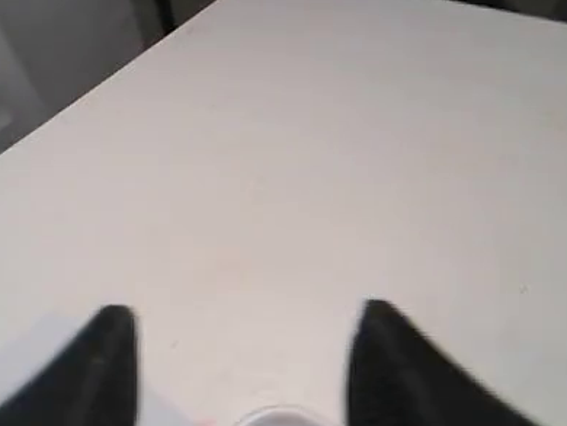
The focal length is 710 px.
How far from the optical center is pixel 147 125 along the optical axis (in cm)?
54.1

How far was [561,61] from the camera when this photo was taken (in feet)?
1.807

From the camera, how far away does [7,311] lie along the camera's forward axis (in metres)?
0.425

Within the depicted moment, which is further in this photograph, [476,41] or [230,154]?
[476,41]

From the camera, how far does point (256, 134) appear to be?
1.707ft

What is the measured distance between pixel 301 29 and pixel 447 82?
14.2cm

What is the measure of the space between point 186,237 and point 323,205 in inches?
3.56

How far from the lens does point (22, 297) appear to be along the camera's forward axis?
432mm

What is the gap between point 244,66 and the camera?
586 mm

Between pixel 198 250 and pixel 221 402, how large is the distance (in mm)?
108

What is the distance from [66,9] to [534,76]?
540 mm

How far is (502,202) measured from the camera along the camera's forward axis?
45.4 cm

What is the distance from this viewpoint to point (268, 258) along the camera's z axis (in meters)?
0.436

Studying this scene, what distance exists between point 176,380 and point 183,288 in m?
0.062

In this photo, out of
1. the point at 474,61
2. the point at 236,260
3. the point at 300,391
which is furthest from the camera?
the point at 474,61

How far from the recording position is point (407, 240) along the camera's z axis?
0.437 m

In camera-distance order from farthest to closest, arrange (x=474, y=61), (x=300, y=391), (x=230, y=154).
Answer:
(x=474, y=61), (x=230, y=154), (x=300, y=391)

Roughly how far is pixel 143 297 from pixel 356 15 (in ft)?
1.095

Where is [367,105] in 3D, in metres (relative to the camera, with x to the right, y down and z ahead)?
(0.062, -0.080, 0.533)

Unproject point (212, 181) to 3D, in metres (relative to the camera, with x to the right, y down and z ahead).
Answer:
(-0.049, -0.022, 0.489)

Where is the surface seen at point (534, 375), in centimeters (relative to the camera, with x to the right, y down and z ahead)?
(12.4, 8.1, 36.9)

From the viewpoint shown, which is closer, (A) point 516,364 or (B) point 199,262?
(A) point 516,364
